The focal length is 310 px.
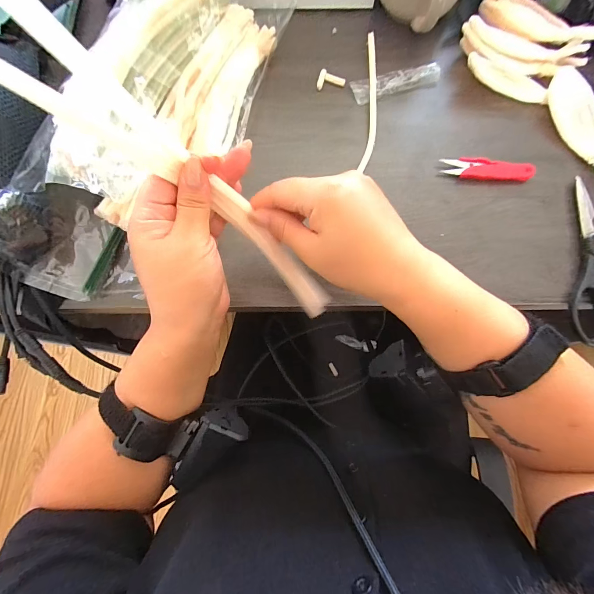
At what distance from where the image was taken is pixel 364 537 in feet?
0.659

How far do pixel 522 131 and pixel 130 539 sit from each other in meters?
0.572

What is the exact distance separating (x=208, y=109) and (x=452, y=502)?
0.447 meters

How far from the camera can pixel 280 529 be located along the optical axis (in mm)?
213

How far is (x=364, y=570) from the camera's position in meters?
0.186

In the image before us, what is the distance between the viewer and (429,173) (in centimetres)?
36.2

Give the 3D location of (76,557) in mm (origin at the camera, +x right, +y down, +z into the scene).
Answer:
(-139, 165, 194)

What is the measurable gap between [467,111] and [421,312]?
0.333 metres

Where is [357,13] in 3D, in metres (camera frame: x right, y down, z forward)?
(0.084, -0.394, 0.425)

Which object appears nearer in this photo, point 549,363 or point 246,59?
point 549,363

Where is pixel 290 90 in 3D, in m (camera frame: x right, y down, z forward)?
(-0.008, -0.262, 0.389)

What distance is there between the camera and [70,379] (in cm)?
29.7

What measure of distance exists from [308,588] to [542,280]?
0.349 m

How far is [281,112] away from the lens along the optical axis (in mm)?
383

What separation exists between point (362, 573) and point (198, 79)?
1.477 feet

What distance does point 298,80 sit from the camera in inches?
15.41

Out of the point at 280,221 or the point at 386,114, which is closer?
the point at 280,221

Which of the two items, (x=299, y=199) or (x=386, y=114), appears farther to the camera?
(x=386, y=114)

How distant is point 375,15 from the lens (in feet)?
1.383

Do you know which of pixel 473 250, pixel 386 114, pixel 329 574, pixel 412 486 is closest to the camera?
pixel 329 574

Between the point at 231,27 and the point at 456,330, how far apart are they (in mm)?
405

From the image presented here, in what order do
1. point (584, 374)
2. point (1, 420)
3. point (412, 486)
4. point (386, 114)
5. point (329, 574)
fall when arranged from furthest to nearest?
point (1, 420) > point (386, 114) > point (412, 486) > point (584, 374) > point (329, 574)

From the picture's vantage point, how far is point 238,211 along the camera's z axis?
23.5 centimetres
